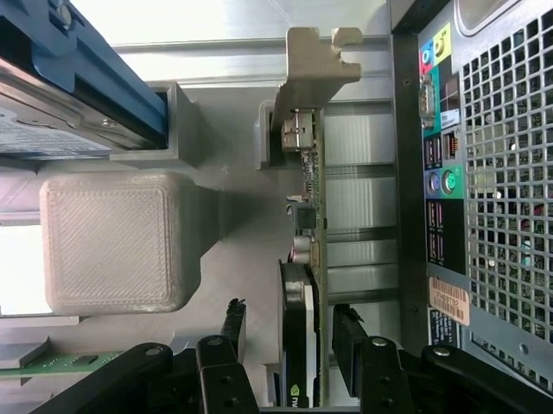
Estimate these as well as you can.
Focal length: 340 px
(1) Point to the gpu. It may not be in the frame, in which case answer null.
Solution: (312, 208)
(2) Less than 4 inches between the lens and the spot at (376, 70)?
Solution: Nope
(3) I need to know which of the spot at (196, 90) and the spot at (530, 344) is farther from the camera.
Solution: The spot at (196, 90)
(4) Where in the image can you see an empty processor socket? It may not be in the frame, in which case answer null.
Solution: null
